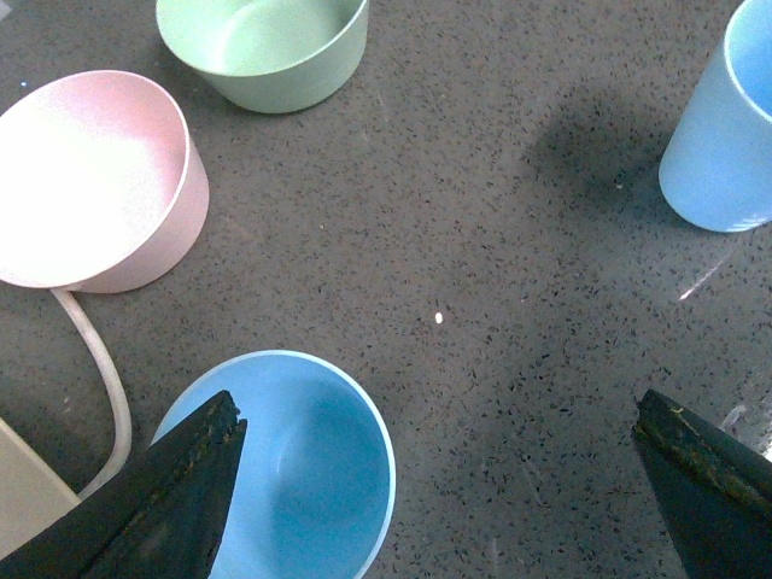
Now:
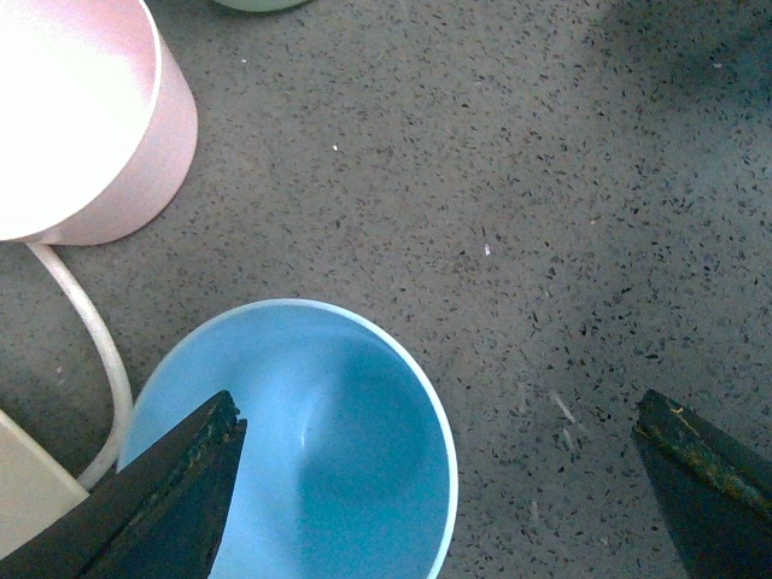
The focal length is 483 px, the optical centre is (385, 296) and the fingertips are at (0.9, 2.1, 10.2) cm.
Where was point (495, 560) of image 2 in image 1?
[432, 576]
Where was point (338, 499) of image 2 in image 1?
[303, 519]
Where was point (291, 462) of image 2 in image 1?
[267, 485]
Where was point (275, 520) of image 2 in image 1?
[252, 529]
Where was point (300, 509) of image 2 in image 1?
[273, 524]
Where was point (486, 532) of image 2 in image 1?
[426, 552]
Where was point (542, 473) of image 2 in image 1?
[474, 503]
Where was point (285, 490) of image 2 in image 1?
[261, 507]
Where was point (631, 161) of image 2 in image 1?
[553, 254]
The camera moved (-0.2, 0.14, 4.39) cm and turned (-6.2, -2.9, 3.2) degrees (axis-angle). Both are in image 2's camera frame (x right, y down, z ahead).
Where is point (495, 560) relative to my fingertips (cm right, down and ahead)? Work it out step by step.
In image 1: (432, 576)
Lens distortion: small
With the camera's turn undone = (432, 576) rotated by (6.2, 2.9, -3.2) degrees = (467, 508)
Shift in y = 508 − 560 = -52 px
Pixels from centre = 508 − 296 = 212 px
Depth = (focal length × move down − pixels from centre × move ahead) ÷ shift = (483 × 0.14 − 212 × 4.39) ÷ (-52) = (67.62 − 930.68) ÷ (-52) = -863.06 ÷ (-52) = 16.6 cm
Right of the camera = (x − centre x) × depth ÷ focal length = (495 − 385) × 16.6 ÷ 483 = 3.8 cm
Down from the camera = (y − centre y) × depth ÷ focal length = (560 − 296) × 16.6 ÷ 483 = 9.1 cm
From the fingertips = (right, down, depth) − fingertips = (3.8, 9.1, 16.6) − (0.9, 2.1, 10.2) = (2.9, 7.0, 6.4) cm
Would closing now pinch that exact spot? no
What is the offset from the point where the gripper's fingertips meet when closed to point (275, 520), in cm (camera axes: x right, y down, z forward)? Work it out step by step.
In image 1: (252, 529)
Lens distortion: small
With the camera's turn undone = (252, 529) rotated by (6.2, 2.9, -3.2) degrees = (294, 471)
Shift in y = 471 − 520 = -49 px
Pixels from centre = 471 − 296 = 175 px
Depth = (focal length × move down − pixels from centre × move ahead) ÷ shift = (483 × 0.14 − 175 × 4.39) ÷ (-49) = (67.62 − 768.25) ÷ (-49) = -700.63 ÷ (-49) = 14.3 cm
Right of the camera = (x − centre x) × depth ÷ focal length = (275 − 385) × 14.3 ÷ 483 = -3.3 cm
Down from the camera = (y − centre y) × depth ÷ focal length = (520 − 296) × 14.3 ÷ 483 = 6.6 cm
From the fingertips = (right, down, depth) − fingertips = (-3.3, 6.6, 14.3) − (0.9, 2.1, 10.2) = (-4.2, 4.5, 4.1) cm
Would closing now pinch that exact spot? no
